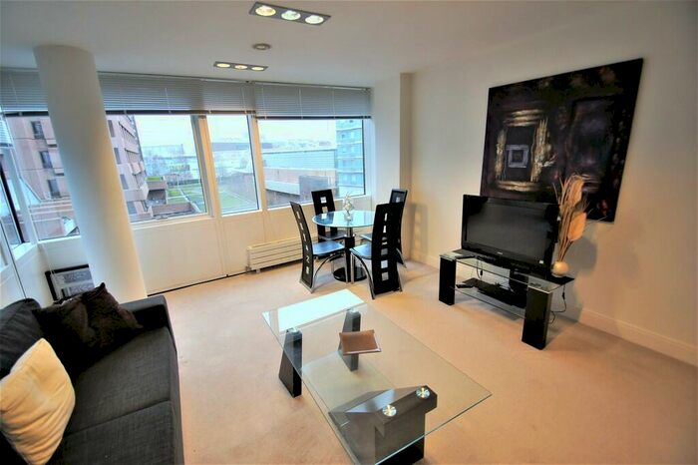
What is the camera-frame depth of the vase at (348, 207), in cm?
348.2
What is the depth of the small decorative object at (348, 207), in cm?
348.2
